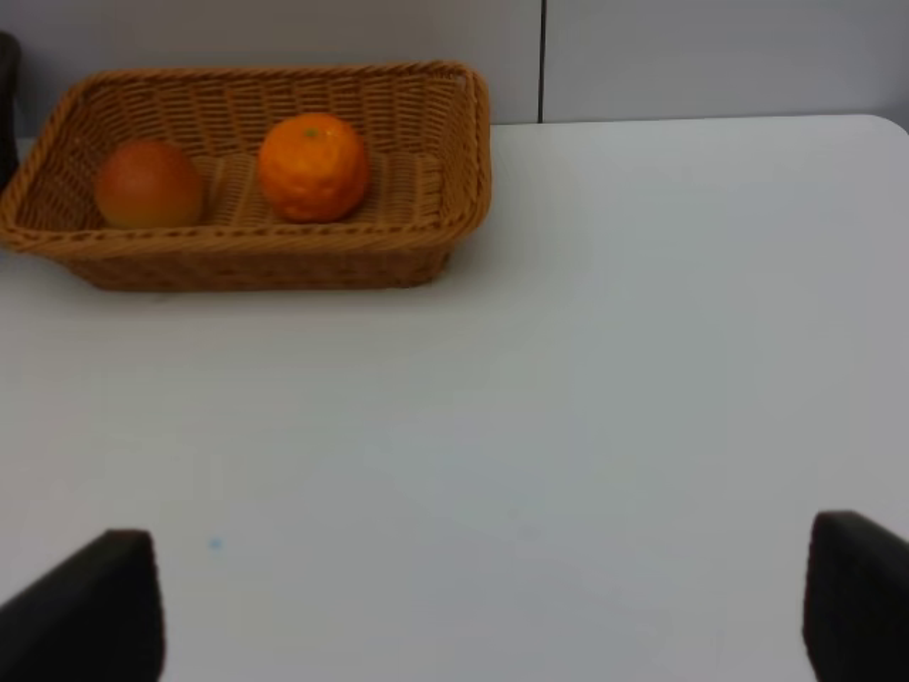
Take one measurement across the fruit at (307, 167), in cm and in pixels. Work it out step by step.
Actual size ≈ 7.0 cm
Edge pixels: (259, 167), (368, 167)
Apparent size = 368 - 259 = 109 px
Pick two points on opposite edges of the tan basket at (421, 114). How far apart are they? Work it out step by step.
Actual size ≈ 28.9 cm
Edge pixels: (10, 185), (490, 173)
Apparent size = √((490 - 10)² + (185 - 173)²) = 480 px
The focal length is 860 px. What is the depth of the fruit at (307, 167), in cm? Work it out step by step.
Depth = focal length × actual size / apparent size = 860 × 7.0 / 109 = 55.2 cm
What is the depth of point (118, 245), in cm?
49.2
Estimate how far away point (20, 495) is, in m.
0.453
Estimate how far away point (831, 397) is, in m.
0.477
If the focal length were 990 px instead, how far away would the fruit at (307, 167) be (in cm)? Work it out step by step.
Depth = focal length × actual size / apparent size = 990 × 7.0 / 109 = 63.6 cm
